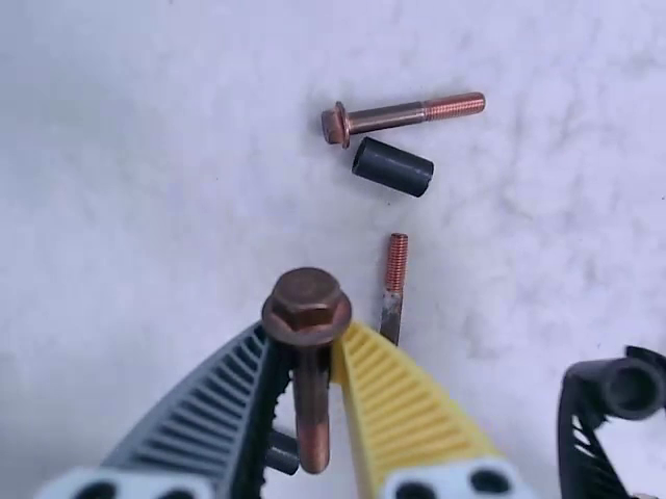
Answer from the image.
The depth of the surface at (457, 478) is 7.7 cm.
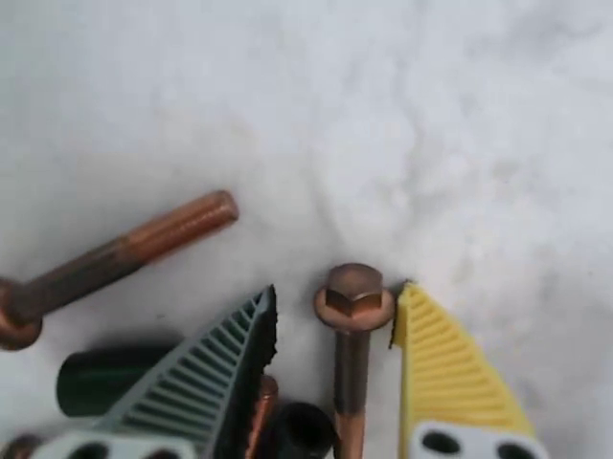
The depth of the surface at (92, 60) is 10.2 cm.
